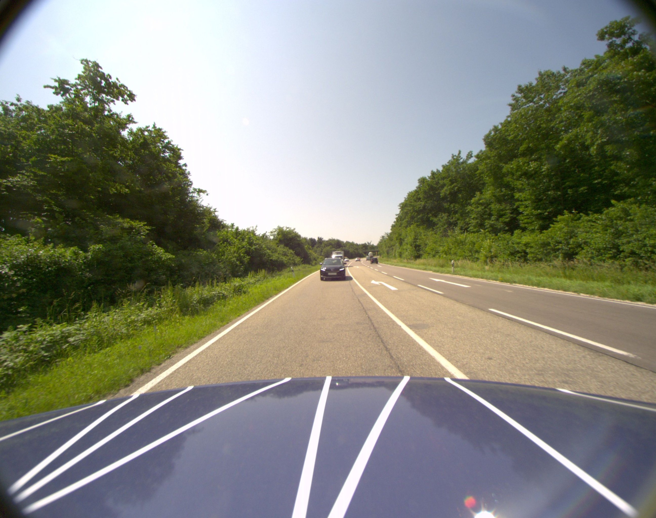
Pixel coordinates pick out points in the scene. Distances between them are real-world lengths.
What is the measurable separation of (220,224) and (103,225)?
25766mm

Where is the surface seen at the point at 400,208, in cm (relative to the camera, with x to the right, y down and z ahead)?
(1965, -1464, 6359)

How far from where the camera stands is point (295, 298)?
10.5 meters

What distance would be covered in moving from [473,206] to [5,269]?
143 feet

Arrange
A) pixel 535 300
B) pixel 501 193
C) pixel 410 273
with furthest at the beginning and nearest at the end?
pixel 501 193, pixel 410 273, pixel 535 300

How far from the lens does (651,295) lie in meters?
6.82

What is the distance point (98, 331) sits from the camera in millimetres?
4577

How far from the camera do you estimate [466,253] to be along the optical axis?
2568 centimetres

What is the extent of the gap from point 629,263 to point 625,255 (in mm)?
448

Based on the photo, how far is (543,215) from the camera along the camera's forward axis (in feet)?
87.4

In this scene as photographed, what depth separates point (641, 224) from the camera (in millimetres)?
10015

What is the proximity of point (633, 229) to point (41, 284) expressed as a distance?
71.7 feet

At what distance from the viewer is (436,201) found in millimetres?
50741

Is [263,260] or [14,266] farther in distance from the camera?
[263,260]

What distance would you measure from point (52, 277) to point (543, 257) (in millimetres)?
23435

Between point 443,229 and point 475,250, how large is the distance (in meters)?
26.0

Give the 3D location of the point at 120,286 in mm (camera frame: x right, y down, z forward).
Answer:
(-7760, 935, 8557)

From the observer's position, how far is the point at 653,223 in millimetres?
9614

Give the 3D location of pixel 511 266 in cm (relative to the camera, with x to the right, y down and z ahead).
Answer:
(1160, 34, 1465)

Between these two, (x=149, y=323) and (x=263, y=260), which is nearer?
(x=149, y=323)

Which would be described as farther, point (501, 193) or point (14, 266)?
point (501, 193)

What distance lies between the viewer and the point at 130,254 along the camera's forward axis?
899 centimetres

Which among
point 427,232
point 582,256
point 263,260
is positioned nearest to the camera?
point 582,256
